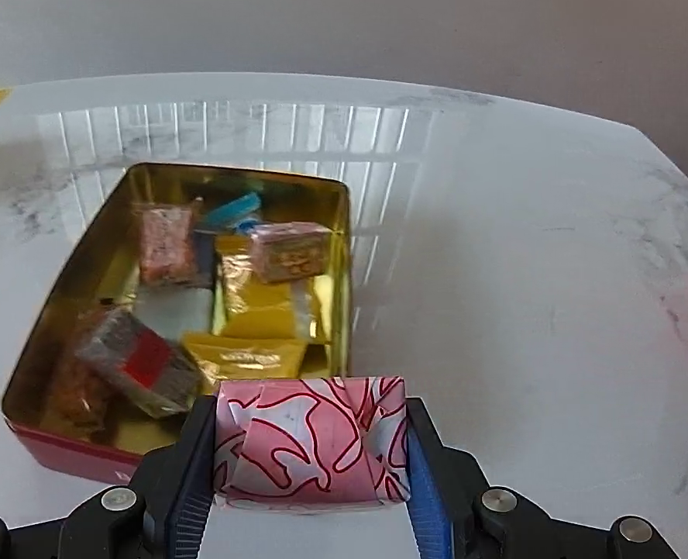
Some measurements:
[request] Estimate the distance between the camera and the tin seen at <344, 225>. Give it in centimeters.
[reply] 33.1 centimeters
[request] Which of the spot at <388, 181> and the spot at <456, 336> is the camera farther from?
[reply] The spot at <388, 181>
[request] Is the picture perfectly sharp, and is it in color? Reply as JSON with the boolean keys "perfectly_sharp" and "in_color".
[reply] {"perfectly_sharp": false, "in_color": true}
[request] From the camera, how far is the spot at <129, 129>, in centimeters?
[reply] 48.3 centimeters
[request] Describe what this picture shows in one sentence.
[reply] A gripper holds a pink block-shaped item with red curvy lines above a white marbled table, beside an open gold-lined tin of small wrapped packets.
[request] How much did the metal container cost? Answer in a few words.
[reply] Can't tell from the photo.
